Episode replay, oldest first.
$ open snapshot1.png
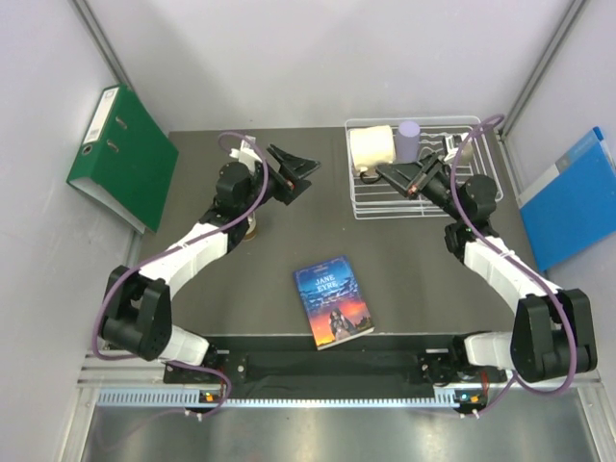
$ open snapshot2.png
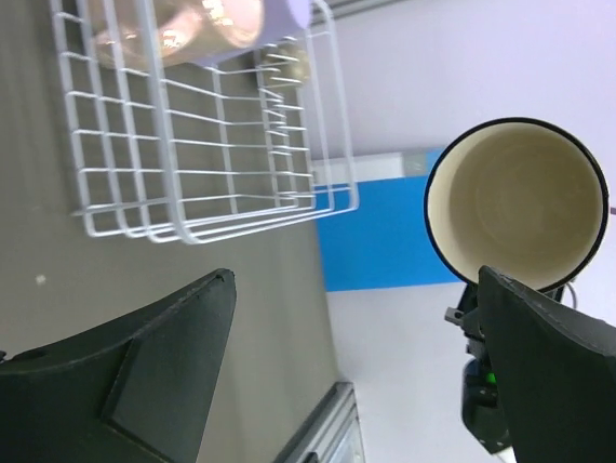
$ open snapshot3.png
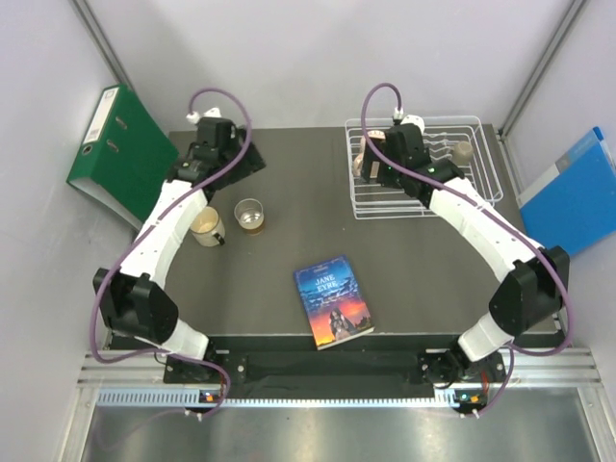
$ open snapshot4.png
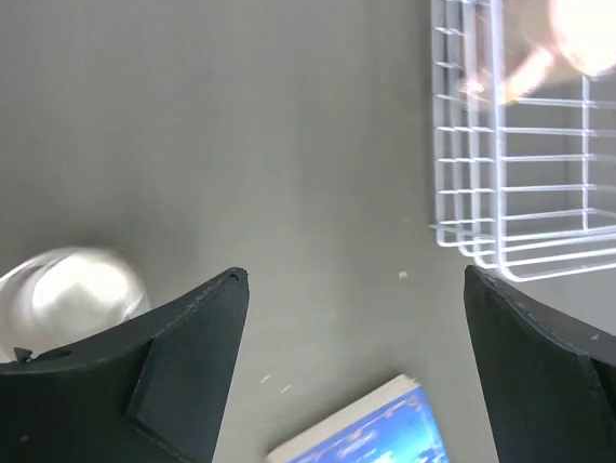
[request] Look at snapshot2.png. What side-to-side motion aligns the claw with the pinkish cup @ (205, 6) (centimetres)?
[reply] 11.1 centimeters to the left
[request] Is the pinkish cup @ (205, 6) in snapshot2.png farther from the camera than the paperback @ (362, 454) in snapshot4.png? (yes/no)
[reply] no
